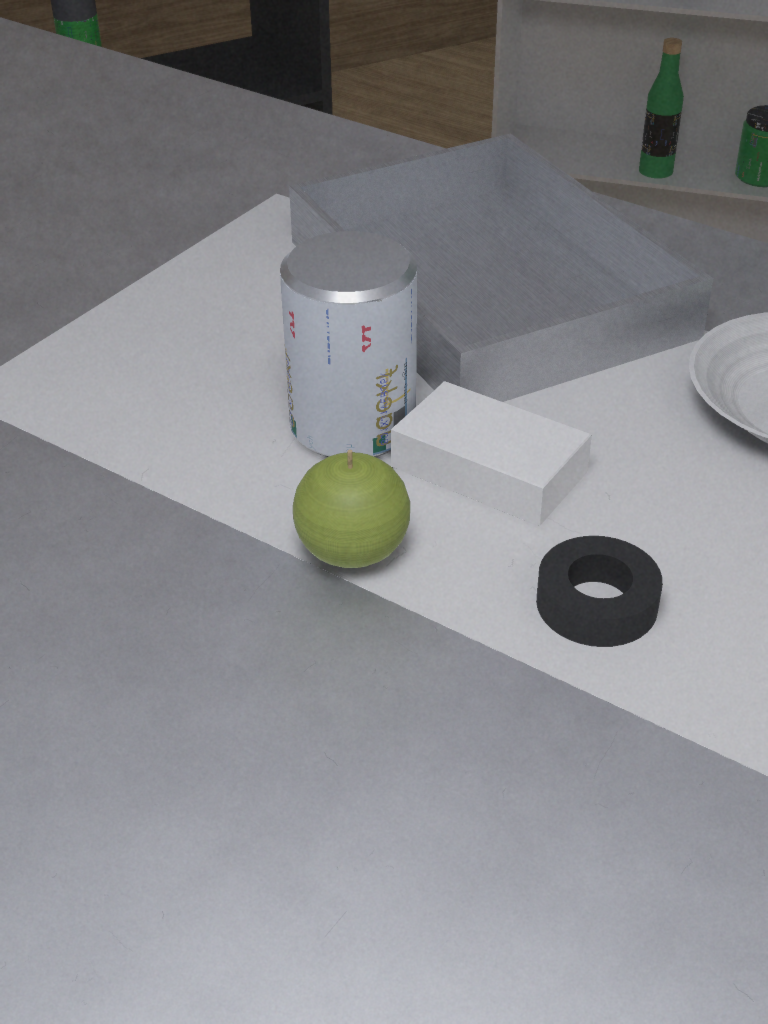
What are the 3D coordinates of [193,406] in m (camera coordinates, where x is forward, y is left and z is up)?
(0.806, 0.115, 0.064)

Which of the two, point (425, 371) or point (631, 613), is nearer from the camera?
point (631, 613)

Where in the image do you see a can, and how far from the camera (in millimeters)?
[349, 340], 708 millimeters

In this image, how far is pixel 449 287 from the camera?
0.905 m

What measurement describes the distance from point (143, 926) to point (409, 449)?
0.309m

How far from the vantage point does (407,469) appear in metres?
0.752

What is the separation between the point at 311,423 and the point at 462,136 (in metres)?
2.606

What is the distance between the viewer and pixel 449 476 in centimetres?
73.6

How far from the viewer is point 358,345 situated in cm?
71.0

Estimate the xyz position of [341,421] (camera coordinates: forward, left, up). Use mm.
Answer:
(742, 24, 50)

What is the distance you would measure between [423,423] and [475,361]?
0.194ft

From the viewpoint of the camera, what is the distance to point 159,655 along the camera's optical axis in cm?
64.8

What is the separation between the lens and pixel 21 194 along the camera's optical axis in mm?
1022

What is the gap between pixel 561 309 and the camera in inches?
34.73

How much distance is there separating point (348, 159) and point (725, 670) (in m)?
0.588

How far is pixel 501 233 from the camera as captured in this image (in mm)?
962

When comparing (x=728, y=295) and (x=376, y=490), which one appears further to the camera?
(x=728, y=295)

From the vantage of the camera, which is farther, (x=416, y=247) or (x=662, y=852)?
(x=416, y=247)
